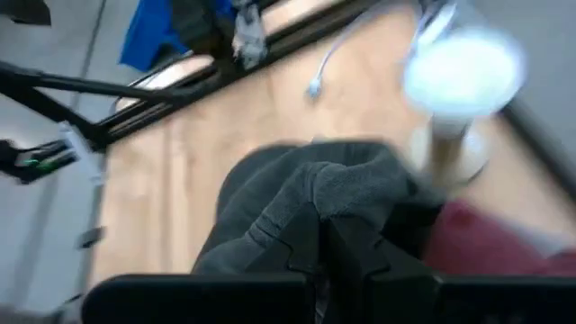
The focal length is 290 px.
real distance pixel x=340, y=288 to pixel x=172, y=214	51.2 centimeters.
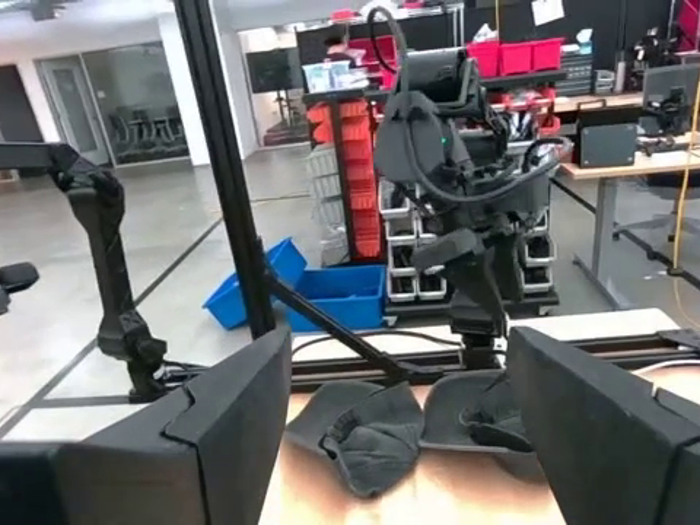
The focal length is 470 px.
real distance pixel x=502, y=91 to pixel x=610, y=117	52.8 centimeters.
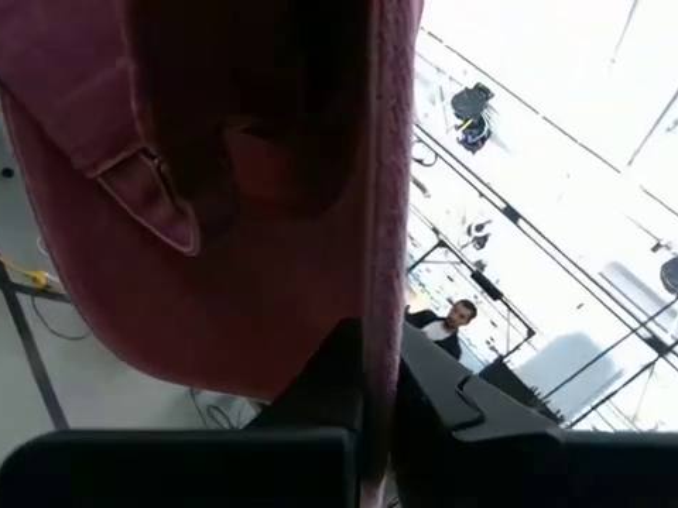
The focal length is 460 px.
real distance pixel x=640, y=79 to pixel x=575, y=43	43.8 centimeters.
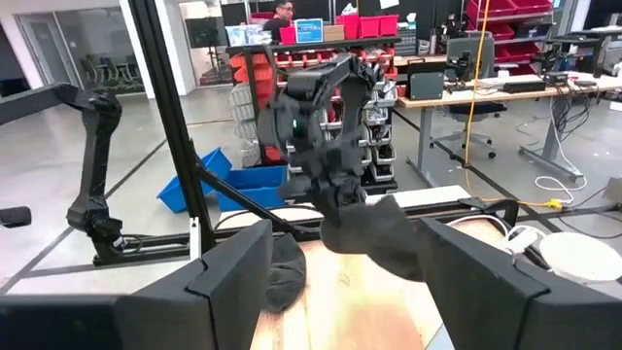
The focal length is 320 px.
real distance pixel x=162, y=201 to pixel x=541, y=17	548.6 centimeters.
